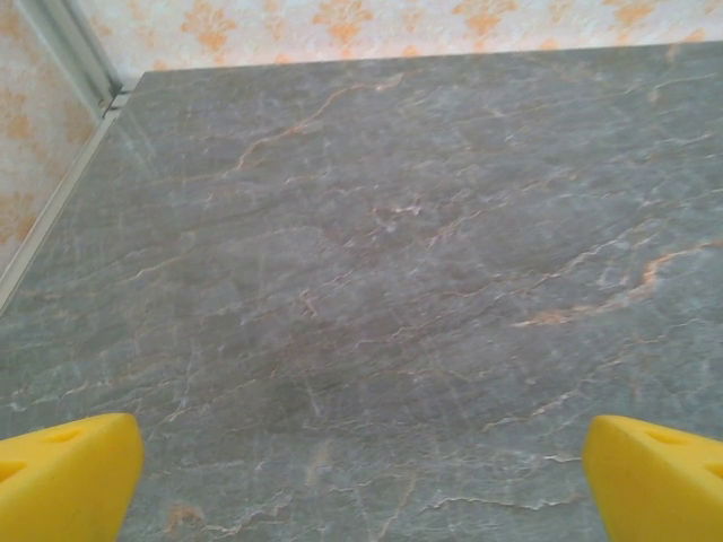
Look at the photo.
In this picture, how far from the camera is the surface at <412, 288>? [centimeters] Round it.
Approximately 30 centimeters.

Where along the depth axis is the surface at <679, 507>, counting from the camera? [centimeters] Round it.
About 7 centimeters from the camera.

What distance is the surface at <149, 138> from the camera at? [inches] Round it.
The camera is 17 inches from the surface at <149, 138>.

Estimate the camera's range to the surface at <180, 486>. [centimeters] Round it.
24 centimeters.

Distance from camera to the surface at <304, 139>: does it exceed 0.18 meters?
Yes

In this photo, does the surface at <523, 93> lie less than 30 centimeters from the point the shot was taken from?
No

